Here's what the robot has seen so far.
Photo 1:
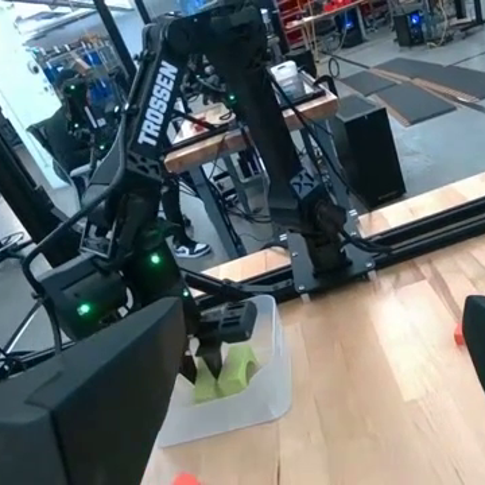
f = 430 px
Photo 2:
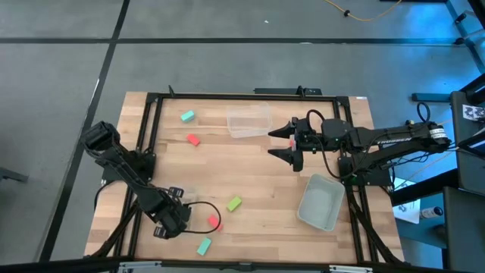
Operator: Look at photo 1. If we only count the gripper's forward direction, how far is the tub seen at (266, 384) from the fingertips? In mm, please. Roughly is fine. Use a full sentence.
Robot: Projected onto the approach axis, the distance from the fingertips to the tub seen at (266, 384) comes to 283 millimetres.
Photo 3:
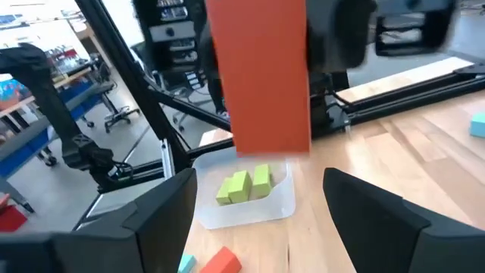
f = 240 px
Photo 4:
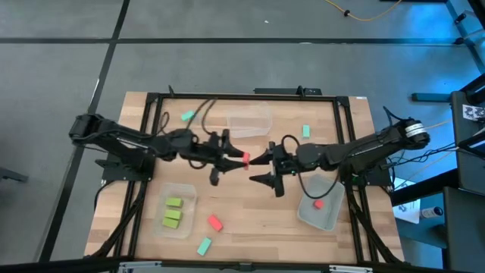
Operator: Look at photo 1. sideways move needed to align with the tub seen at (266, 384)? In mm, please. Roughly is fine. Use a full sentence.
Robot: Lining my fingers up with the tub seen at (266, 384) takes a sideways move of 38 millimetres to the left.
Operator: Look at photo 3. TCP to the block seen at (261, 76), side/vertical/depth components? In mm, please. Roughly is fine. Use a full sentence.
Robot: The fingertips will meet the block seen at (261, 76) after a gripper-frame move of 4 millimetres to the left, 45 millimetres up and 10 millimetres back.
